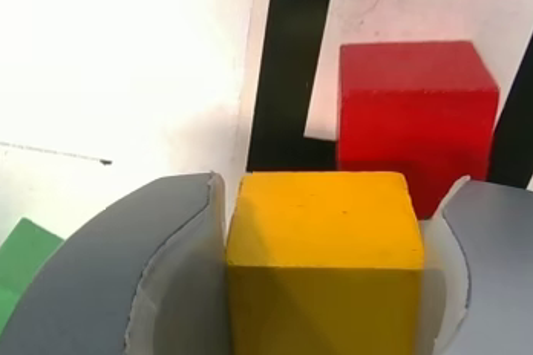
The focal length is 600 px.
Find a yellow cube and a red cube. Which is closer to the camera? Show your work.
Yellow cube: pixel (325, 245), depth ≈ 12.1 cm
Red cube: pixel (417, 100), depth ≈ 15.4 cm
Compare the depths: 12.1 < 15.4
Answer: yellow cube
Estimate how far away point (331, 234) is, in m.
0.124
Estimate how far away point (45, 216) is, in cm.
24.3
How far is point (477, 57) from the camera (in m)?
0.169
